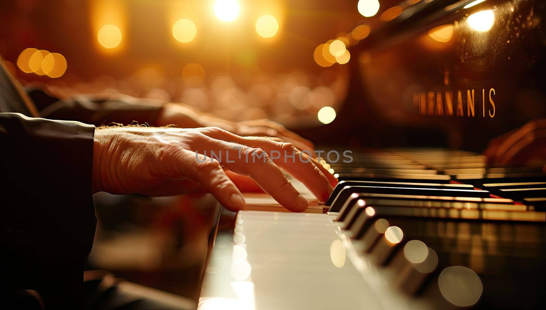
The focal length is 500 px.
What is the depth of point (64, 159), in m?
0.258
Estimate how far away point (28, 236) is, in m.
0.245
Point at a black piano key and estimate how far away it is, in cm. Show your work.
Location: (423, 203)
Endpoints: (338, 216), (525, 205)
Apparent span = √((525 − 338)² + (216 − 205)²) = 187 px
Actual span ≈ 9.0 cm
Distance = focal length × actual span / apparent span = 500 × 9.0 / 187 = 24.1 cm
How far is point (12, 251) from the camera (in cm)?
24.1
